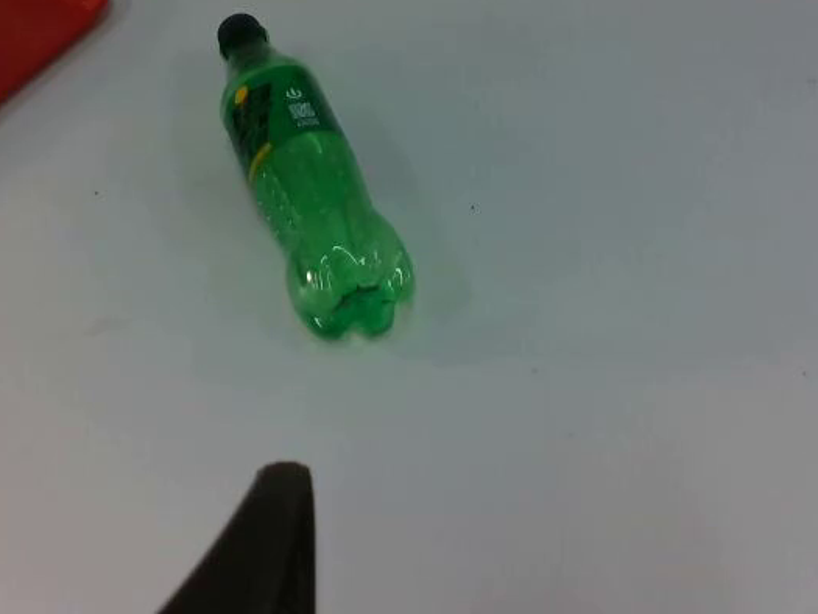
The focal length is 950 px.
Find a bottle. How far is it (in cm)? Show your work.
Location: (348, 259)
Edges: (256, 199), (351, 152)
Size in the image = sqrt((351 - 256)^2 + (199 - 152)^2) = 106 px
Physical size: about 5.5 cm
Distance = focal length * physical size / size in the image = 950 * 5.5 / 106 = 49.3 cm
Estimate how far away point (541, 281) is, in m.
0.489
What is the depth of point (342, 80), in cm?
60.4
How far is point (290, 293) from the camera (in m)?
0.469
